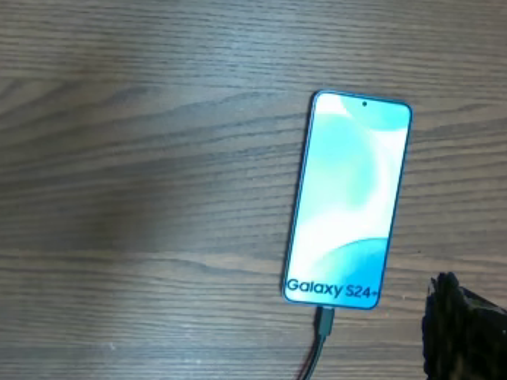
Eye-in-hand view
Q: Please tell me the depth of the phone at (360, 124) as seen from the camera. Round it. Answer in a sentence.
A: The z-distance from the camera to the phone at (360, 124) is 34 cm.
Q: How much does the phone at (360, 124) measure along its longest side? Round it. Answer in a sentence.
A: At its longest, the phone at (360, 124) measures roughly 16 cm.
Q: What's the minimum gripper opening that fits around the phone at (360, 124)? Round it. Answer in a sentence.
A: A gripper closing on the phone at (360, 124) needs an opening of about 8 cm.
